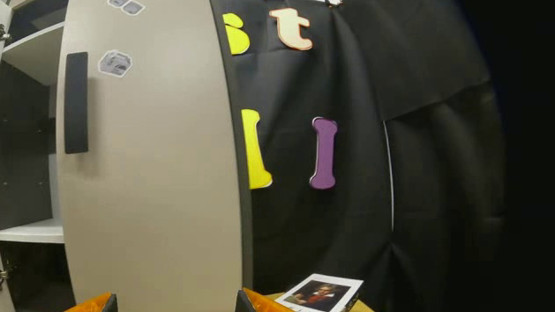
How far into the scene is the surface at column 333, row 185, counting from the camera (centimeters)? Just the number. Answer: 97.3
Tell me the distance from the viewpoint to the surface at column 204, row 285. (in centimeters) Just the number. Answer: 29.2
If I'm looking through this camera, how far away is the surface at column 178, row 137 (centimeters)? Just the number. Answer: 30.8
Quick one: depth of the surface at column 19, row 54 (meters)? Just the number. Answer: 0.368
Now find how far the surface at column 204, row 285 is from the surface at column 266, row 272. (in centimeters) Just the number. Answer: 62.8
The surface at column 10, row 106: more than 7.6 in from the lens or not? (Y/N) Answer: Y
